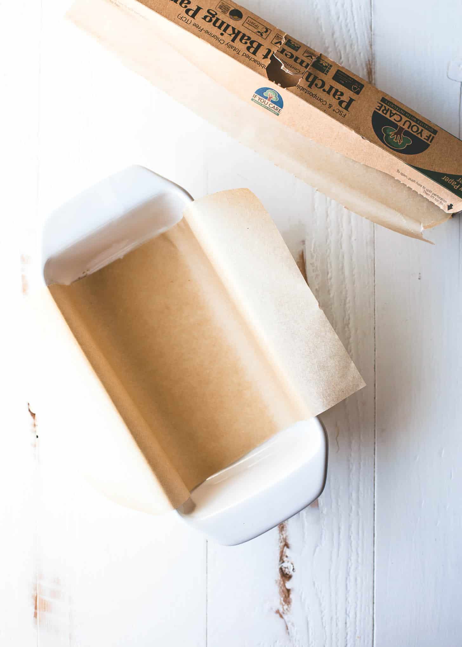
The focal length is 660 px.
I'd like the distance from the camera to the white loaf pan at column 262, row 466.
Around 43.1 cm

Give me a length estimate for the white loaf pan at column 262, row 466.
Around 24.0 cm

